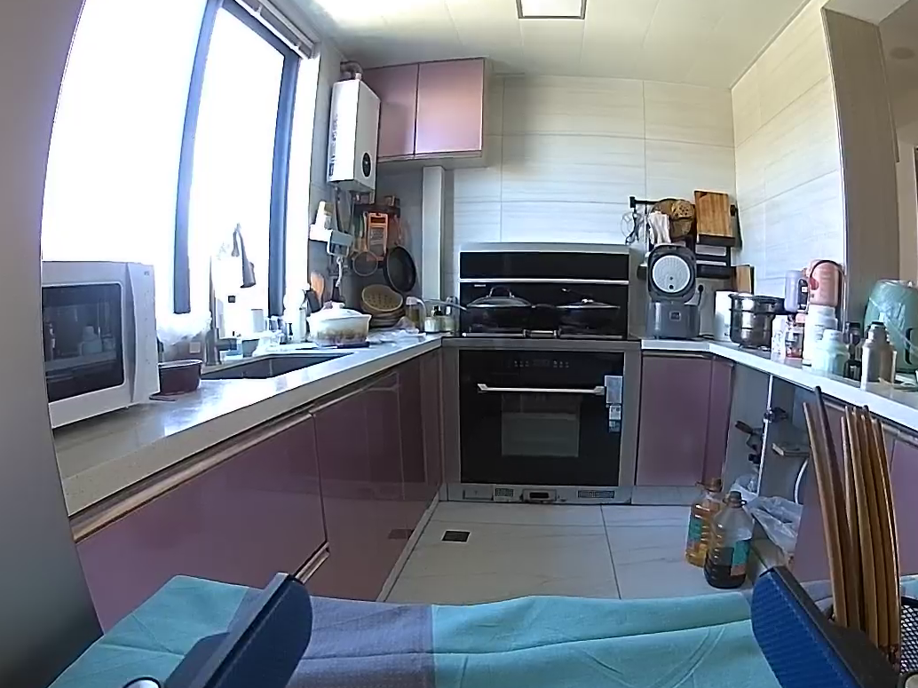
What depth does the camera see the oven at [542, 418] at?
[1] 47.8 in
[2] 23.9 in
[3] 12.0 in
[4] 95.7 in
[4] 95.7 in
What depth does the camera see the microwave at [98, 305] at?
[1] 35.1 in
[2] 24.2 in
[2] 24.2 in
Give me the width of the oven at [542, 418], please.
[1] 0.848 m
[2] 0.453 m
[1] 0.848 m
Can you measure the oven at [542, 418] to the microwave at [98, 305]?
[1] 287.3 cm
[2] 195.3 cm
[2] 195.3 cm
